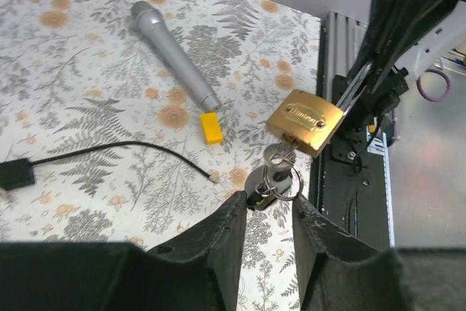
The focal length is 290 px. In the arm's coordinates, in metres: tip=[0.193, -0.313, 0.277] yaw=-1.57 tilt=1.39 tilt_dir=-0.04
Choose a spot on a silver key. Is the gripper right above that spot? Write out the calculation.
Silver key: pixel (276, 156)
Where the gripper would land: (267, 198)
Gap right in the image ≈ -0.003 m
Gap up in the image ≈ 0.011 m
Image right, in the arm's axes = (cos(yaw), sin(yaw)) = (cos(-1.57), sin(-1.57)) = (0.001, -1.000)
Image up, in the arm's axes = (-sin(yaw), cos(yaw)) = (1.000, 0.001)
Move = gap right × image right + gap up × image up = -0.003 × (0.001, -1.000) + 0.011 × (1.000, 0.001) = (0.011, 0.003) m
New position = tip + move = (0.193, -0.313) + (0.011, 0.003) = (0.204, -0.310) m
Distance to move = √(0.011² + 0.003²) = 0.011 m
Lined up (within 0.02 m)? 0.011 < 0.02, so yes
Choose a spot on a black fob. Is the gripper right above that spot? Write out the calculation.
Black fob: pixel (262, 187)
Where the gripper would land: (267, 198)
Gap right in the image ≈ -0.006 m
Gap up in the image ≈ 0.000 m
Image right, in the arm's axes = (cos(yaw), sin(yaw)) = (cos(-1.57), sin(-1.57)) = (0.001, -1.000)
Image up, in the arm's axes = (-sin(yaw), cos(yaw)) = (1.000, 0.001)
Move = gap right × image right + gap up × image up = -0.006 × (0.001, -1.000) + 0.000 × (1.000, 0.001) = (0.000, 0.006) m
New position = tip + move = (0.193, -0.313) + (0.000, 0.006) = (0.193, -0.307) m
Distance to move = √(0.000² + 0.006²) = 0.006 m
Lined up (within 0.02 m)? 0.006 < 0.02, so yes
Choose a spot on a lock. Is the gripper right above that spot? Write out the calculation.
Lock: pixel (304, 123)
Where the gripper would land: (267, 198)
Gap right in the image ≈ 0.009 m
Gap up in the image ≈ 0.025 m
Image right, in the arm's axes = (cos(yaw), sin(yaw)) = (cos(-1.57), sin(-1.57)) = (0.001, -1.000)
Image up, in the arm's axes = (-sin(yaw), cos(yaw)) = (1.000, 0.001)
Move = gap right × image right + gap up × image up = 0.009 × (0.001, -1.000) + 0.025 × (1.000, 0.001) = (0.025, -0.009) m
New position = tip + move = (0.193, -0.313) + (0.025, -0.009) = (0.218, -0.322) m
Distance to move = √(0.025² + (-0.009)²) = 0.027 m
Lined up (within 0.02 m)? 0.027 ≥ 0.02, so no
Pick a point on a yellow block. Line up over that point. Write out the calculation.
Yellow block: pixel (212, 127)
Where the gripper would land: (267, 198)
Gap right in the image ≈ -0.032 m
Gap up in the image ≈ 0.208 m
Image right, in the arm's axes = (cos(yaw), sin(yaw)) = (cos(-1.57), sin(-1.57)) = (0.001, -1.000)
Image up, in the arm's axes = (-sin(yaw), cos(yaw)) = (1.000, 0.001)
Move = gap right × image right + gap up × image up = -0.032 × (0.001, -1.000) + 0.208 × (1.000, 0.001) = (0.208, 0.032) m
New position = tip + move = (0.193, -0.313) + (0.208, 0.032) = (0.401, -0.281) m
Distance to move = √(0.208² + 0.032²) = 0.210 m
Lined up before moving (within 0.02 m)? 0.210 ≥ 0.02, so no
